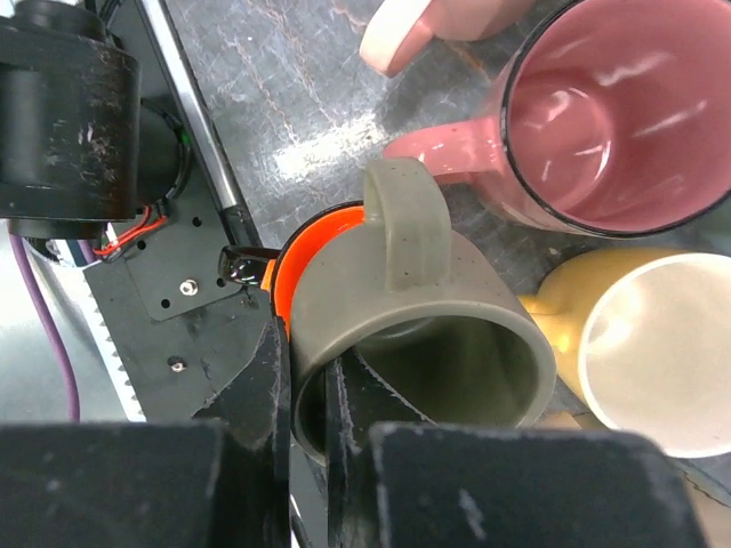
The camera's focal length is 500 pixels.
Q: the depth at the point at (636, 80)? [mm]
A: About 227 millimeters.
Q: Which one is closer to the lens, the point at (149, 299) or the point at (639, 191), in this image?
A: The point at (639, 191).
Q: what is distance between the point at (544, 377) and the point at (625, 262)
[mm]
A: About 108 millimeters.
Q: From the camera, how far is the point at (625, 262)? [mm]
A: About 210 millimeters.
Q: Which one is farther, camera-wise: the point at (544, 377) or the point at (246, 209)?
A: The point at (246, 209).
